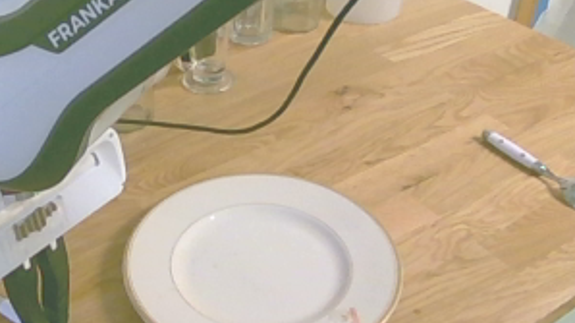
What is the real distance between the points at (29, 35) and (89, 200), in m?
0.280
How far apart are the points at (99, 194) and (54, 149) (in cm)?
24.7
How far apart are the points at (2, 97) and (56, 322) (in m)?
0.324
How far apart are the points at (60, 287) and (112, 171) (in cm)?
10.6
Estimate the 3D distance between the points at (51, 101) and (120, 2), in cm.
6.3
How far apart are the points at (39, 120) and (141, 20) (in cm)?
7.6
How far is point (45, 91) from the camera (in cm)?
36.8
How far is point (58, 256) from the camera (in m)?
0.621
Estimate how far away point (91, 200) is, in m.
0.625
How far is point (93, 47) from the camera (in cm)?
35.3
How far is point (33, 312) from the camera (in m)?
0.614
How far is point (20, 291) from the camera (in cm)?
59.9
